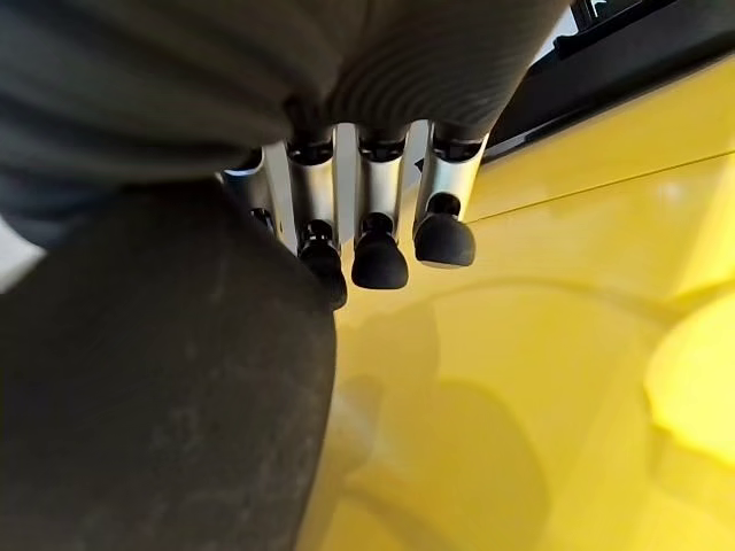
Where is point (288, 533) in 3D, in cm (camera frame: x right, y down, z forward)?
(-1.1, 4.4, 6.6)

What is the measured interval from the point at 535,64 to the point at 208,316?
1.441 ft

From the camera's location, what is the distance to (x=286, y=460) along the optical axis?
0.216 ft

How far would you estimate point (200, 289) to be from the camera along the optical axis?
6.0cm

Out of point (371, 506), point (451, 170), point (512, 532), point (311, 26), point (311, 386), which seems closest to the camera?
point (311, 26)

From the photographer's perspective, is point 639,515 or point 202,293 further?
point 639,515

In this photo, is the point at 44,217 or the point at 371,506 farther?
the point at 371,506

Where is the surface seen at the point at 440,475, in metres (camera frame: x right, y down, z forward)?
(0.047, 0.095, 0.190)

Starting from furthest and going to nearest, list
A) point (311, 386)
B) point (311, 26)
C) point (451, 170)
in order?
point (451, 170), point (311, 386), point (311, 26)

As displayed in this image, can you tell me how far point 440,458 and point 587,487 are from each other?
68 millimetres

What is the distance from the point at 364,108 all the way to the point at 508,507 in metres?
0.173

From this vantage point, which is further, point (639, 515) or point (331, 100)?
point (639, 515)

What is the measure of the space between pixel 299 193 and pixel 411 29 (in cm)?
7.3

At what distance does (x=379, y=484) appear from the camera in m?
0.207

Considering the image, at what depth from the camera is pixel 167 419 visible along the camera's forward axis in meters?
0.053

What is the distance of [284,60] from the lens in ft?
0.171

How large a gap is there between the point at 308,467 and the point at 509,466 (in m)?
0.141

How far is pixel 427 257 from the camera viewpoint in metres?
0.121

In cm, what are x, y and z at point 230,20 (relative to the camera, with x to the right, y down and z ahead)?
(-1.5, -3.4, 4.5)

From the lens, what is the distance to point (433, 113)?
82 millimetres

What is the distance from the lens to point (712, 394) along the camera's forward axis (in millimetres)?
142

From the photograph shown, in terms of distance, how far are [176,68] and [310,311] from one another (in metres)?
0.045

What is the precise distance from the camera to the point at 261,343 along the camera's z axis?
6.5 centimetres
